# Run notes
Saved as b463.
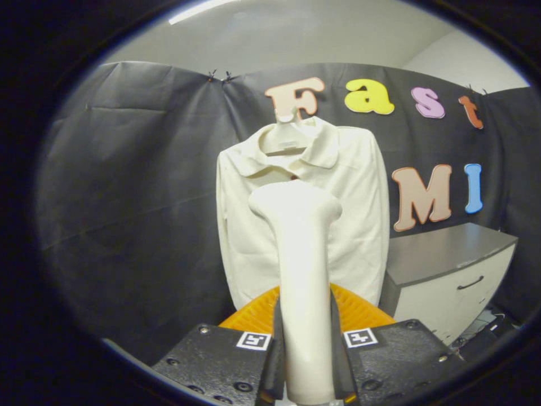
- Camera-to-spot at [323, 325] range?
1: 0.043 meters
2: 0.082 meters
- 2: 0.082 meters
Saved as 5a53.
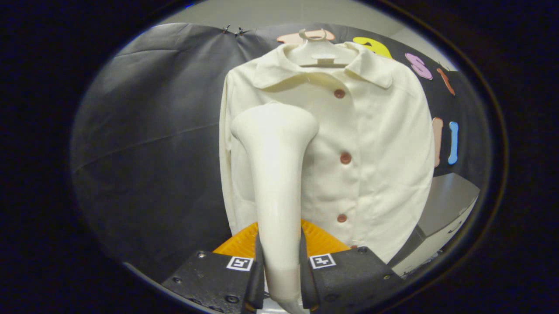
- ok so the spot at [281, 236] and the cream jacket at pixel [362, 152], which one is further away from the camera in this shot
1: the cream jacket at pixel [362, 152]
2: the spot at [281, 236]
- 1: the cream jacket at pixel [362, 152]
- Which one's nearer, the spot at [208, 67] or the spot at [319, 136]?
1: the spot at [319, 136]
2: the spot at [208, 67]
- 1: the spot at [319, 136]
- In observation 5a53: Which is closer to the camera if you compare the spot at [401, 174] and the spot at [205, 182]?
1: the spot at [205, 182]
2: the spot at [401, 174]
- 2: the spot at [401, 174]
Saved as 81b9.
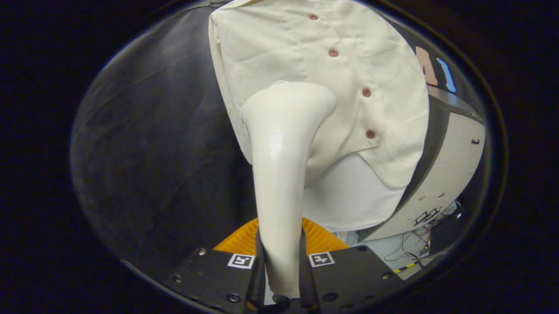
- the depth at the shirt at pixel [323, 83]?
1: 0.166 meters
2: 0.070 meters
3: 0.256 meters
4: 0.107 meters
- 1: 0.166 meters
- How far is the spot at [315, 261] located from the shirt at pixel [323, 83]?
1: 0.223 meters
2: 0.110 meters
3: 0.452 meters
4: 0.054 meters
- 1: 0.223 meters
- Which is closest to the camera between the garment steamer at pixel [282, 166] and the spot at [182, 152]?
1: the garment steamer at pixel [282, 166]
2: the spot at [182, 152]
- 1: the garment steamer at pixel [282, 166]
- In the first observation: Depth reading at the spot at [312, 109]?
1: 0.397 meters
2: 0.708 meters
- 2: 0.708 meters
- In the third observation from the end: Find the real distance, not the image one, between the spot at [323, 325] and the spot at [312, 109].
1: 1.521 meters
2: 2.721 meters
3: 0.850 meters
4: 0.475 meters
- 3: 0.850 meters
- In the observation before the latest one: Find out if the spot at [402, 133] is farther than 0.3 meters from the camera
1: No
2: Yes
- 1: No
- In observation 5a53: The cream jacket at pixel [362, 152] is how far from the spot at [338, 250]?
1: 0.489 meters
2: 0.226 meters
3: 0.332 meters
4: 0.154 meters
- 4: 0.154 meters
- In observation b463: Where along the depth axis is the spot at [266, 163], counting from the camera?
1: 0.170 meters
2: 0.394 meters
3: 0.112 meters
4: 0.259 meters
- 2: 0.394 meters
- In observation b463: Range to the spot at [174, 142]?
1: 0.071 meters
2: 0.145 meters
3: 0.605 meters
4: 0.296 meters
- 3: 0.605 meters
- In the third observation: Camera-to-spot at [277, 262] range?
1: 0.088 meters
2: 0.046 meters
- 1: 0.088 meters
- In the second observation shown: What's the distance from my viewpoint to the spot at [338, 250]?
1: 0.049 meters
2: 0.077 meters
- 2: 0.077 meters
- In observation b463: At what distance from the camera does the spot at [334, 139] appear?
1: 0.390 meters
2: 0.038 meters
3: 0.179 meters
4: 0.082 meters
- 1: 0.390 meters
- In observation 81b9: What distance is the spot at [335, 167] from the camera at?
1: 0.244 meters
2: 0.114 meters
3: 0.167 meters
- 1: 0.244 meters
